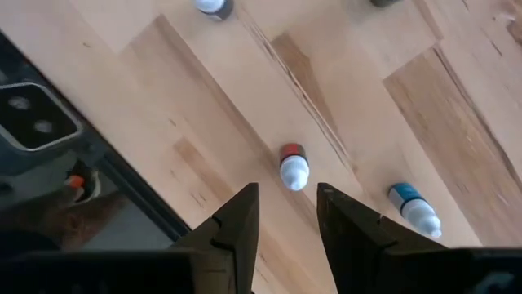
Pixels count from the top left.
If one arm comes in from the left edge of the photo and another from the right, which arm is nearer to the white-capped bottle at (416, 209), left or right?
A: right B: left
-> A
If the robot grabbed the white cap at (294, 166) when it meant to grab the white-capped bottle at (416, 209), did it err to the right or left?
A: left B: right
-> A
